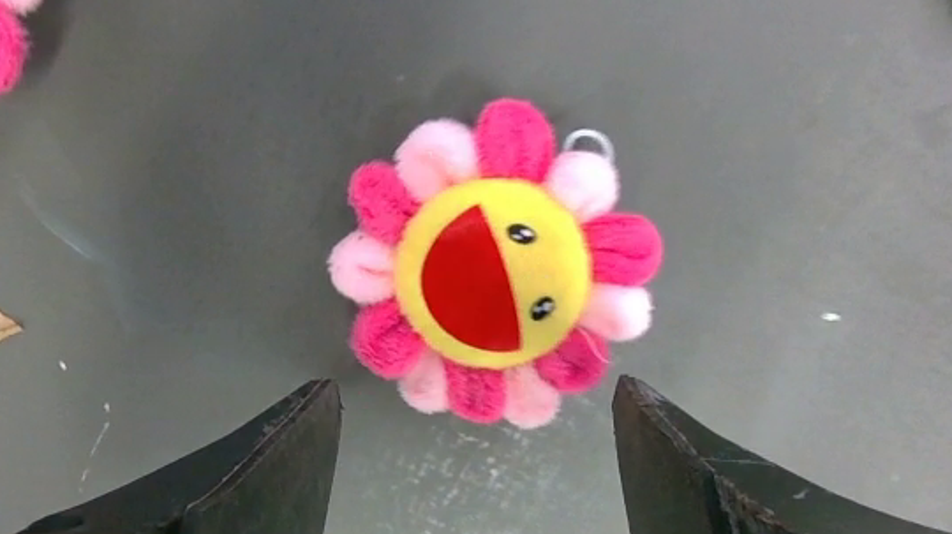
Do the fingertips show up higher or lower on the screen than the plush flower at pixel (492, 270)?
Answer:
Lower.
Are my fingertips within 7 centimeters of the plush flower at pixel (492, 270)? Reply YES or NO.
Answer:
YES.
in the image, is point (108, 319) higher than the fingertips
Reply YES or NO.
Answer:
YES.
